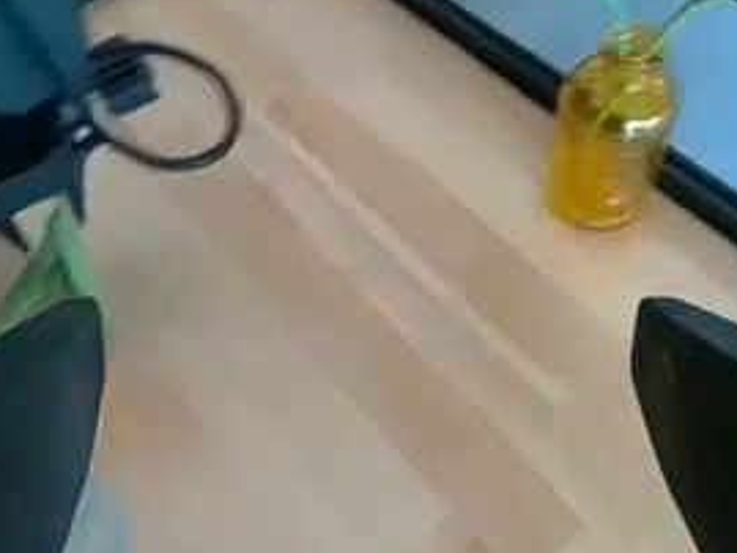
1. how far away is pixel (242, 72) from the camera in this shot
649 millimeters
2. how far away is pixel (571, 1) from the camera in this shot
1969 millimeters
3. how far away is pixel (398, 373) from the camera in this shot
512 millimeters
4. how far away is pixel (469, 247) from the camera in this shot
557 millimeters
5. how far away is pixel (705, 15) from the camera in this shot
1940 millimeters
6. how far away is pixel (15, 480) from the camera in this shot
77 millimeters
